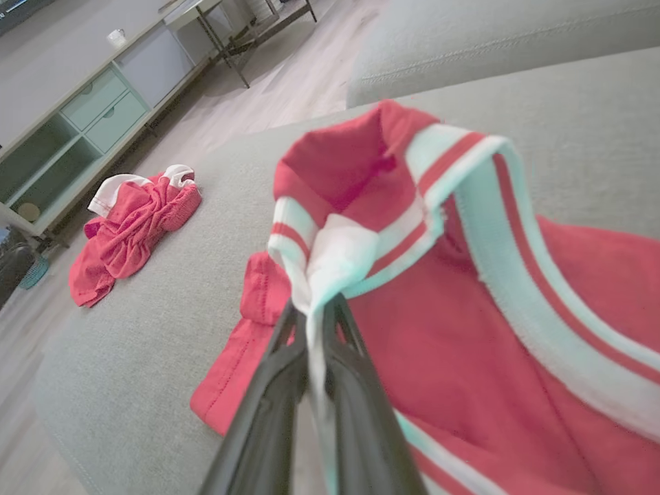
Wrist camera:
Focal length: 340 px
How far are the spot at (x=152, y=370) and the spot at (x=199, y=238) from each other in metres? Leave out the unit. 0.15
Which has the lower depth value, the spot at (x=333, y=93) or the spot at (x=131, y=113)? spot at (x=333, y=93)
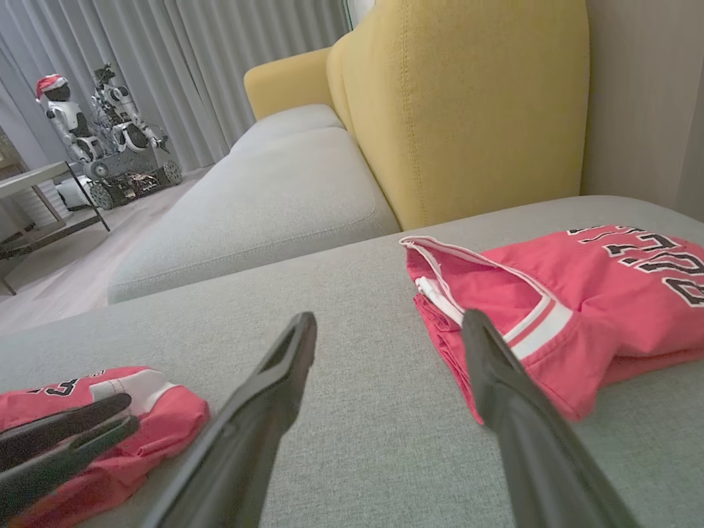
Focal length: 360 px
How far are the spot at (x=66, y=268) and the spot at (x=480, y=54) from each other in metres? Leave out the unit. 2.28
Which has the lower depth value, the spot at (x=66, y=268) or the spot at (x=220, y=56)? spot at (x=66, y=268)
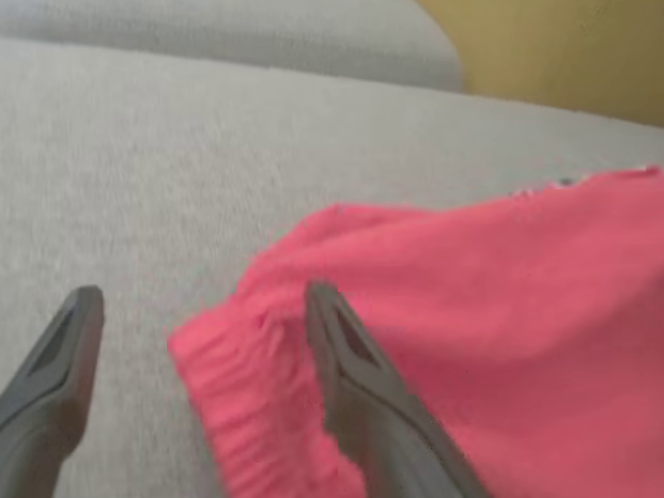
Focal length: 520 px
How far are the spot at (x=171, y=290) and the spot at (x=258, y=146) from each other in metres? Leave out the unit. 0.11
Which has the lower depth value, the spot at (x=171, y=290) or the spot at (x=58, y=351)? spot at (x=58, y=351)
